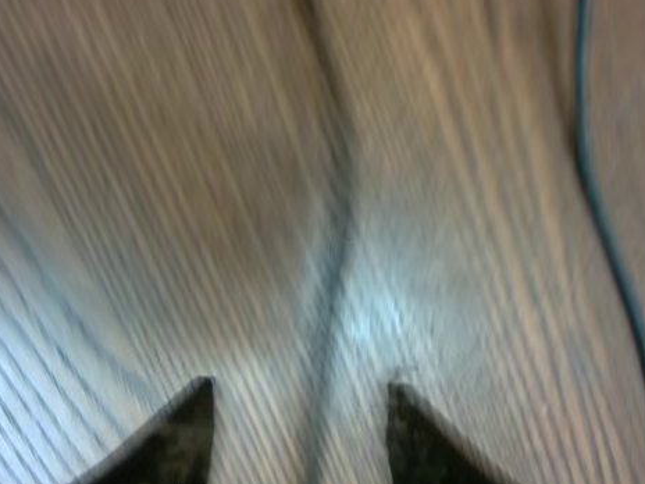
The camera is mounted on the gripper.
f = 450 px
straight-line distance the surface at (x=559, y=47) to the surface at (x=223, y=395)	17 cm
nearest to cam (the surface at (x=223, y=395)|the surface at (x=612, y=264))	The surface at (x=223, y=395)
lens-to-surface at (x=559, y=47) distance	17 cm
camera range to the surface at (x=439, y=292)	17 cm
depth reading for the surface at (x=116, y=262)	15 cm
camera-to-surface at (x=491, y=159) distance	17 cm
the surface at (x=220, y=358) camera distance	16 cm
